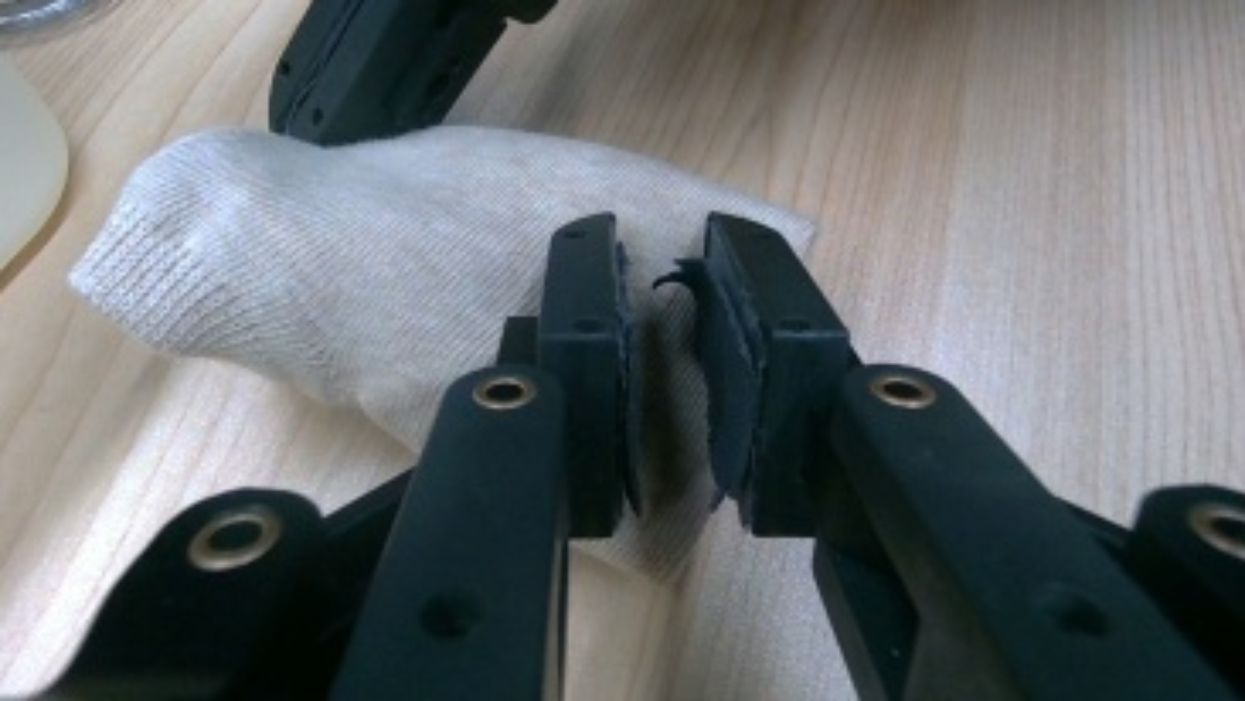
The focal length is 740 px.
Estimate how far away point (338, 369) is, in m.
0.09
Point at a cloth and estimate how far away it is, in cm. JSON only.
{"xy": [331, 267], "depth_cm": 8.9}
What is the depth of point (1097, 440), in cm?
11.7
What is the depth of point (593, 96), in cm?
15.6
